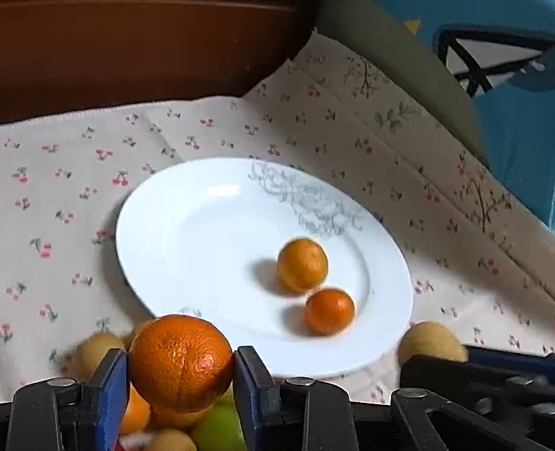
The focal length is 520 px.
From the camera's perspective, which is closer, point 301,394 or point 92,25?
point 301,394

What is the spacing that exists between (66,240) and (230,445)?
175 mm

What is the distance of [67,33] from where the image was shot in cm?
40.1

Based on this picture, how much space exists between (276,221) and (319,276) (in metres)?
0.076

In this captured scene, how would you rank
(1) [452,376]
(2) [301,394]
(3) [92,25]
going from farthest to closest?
(3) [92,25]
(1) [452,376]
(2) [301,394]

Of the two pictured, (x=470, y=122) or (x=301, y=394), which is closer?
(x=301, y=394)

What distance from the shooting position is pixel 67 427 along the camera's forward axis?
0.093 m

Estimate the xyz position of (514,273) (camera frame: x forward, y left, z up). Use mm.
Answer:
(384, -193, -37)

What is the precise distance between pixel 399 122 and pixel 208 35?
7.84 inches

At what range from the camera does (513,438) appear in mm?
78

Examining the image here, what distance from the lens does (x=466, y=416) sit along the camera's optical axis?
9.0 cm

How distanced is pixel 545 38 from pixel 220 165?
0.273 metres

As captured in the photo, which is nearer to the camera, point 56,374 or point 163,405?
point 163,405

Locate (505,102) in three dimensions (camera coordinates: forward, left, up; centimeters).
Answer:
(36.0, -17.8, 9.2)

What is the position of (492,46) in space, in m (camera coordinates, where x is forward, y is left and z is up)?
(0.361, -0.173, 0.137)

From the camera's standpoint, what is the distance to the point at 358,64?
0.476 m

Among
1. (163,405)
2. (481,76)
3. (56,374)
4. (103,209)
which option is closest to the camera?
(163,405)

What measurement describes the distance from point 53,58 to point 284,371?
1.098 feet

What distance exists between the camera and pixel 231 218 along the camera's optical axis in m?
0.371

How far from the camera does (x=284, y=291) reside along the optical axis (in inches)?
13.02

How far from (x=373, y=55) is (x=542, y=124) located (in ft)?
0.632

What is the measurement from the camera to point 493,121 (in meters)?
0.370

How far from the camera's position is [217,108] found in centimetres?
49.1
